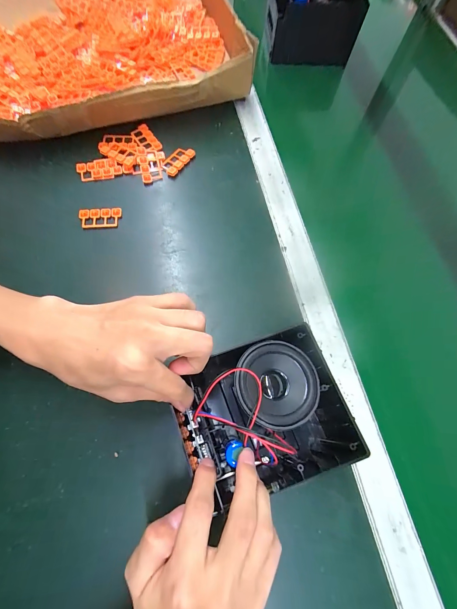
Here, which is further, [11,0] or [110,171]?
[11,0]

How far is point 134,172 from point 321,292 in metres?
0.30

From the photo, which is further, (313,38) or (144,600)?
(313,38)

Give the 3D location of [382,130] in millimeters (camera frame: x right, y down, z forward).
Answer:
(399, -440, 770)

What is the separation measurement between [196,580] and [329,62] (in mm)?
763

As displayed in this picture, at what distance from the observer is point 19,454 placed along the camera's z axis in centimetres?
24.6

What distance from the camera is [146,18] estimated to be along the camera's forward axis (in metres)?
0.50

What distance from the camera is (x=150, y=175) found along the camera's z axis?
1.290 ft

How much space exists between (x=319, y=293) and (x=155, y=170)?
28.4 centimetres

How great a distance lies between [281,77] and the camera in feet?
1.99

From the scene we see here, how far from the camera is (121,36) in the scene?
0.48 m

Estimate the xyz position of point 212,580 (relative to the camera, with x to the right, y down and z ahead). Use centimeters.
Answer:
(-0.9, 16.3, 13.6)

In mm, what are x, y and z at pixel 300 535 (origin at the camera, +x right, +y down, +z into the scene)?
(68, 222, 228)

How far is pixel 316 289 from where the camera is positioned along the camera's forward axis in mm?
336

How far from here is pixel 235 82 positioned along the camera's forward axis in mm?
436

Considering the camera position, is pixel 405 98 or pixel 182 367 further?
pixel 405 98

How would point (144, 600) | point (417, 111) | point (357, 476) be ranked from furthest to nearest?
point (417, 111), point (357, 476), point (144, 600)

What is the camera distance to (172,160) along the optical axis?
1.342 feet

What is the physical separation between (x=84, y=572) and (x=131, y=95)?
55.5cm

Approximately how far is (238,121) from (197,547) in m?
0.52

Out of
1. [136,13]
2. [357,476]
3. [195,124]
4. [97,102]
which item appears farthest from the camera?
[136,13]

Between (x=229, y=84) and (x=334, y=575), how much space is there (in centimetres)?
61.6

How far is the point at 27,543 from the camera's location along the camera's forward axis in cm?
21.5
